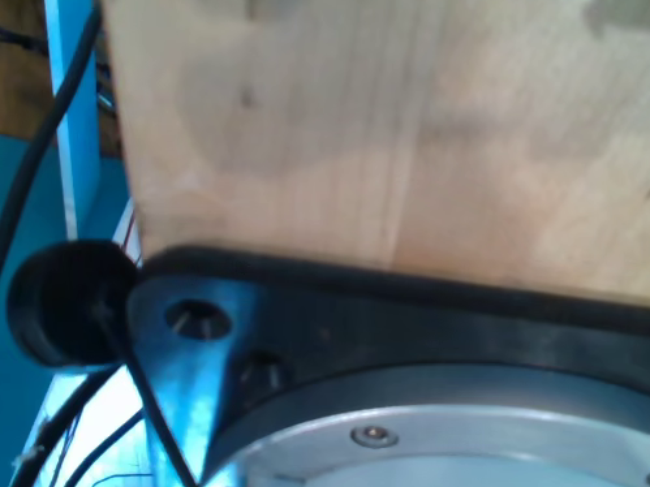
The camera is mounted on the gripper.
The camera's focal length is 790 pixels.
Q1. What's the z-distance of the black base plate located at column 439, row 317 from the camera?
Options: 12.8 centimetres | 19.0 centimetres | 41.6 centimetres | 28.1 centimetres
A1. 12.8 centimetres

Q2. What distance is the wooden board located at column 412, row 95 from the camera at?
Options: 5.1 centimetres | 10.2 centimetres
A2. 10.2 centimetres

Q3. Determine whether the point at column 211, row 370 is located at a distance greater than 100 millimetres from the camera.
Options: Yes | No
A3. Yes

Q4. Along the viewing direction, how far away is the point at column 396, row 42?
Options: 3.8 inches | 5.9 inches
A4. 3.8 inches

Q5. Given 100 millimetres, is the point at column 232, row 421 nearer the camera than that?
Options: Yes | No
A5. No

